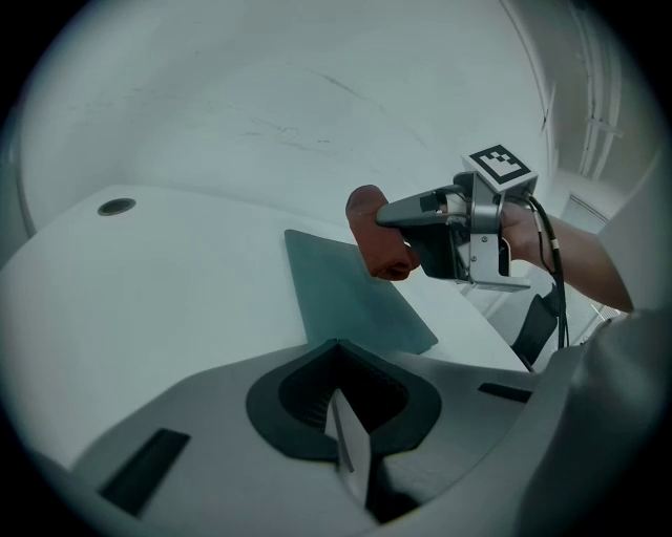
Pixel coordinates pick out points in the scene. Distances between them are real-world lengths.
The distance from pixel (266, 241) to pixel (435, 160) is 54.7 cm.
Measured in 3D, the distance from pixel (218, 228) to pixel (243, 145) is 19.5 cm.
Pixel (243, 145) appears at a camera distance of 24.6 cm.
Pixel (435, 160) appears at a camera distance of 40.3 cm.
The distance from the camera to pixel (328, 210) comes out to 39.7 cm.
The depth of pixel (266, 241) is 22.8 cm.
